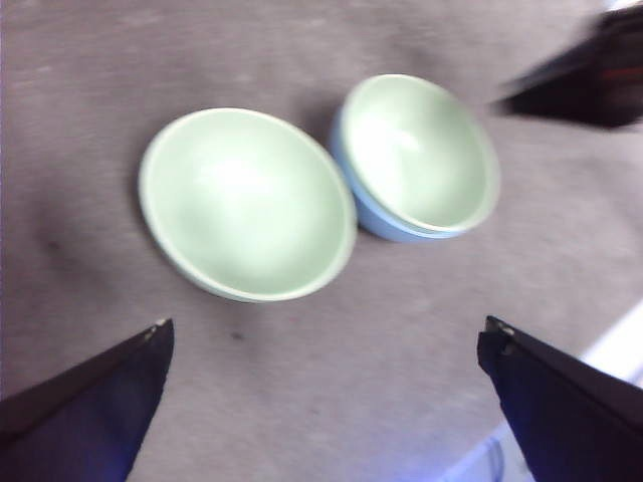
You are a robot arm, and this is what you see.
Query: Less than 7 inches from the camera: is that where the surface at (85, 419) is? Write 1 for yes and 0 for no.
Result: 1
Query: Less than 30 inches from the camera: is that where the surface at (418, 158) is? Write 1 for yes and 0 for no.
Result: 1
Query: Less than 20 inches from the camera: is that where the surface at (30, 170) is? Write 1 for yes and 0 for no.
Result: 1
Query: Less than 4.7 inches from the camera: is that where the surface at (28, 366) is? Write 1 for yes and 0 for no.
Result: 0
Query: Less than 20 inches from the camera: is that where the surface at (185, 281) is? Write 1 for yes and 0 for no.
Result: 1
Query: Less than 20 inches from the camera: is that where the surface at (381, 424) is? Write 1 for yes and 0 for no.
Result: 1
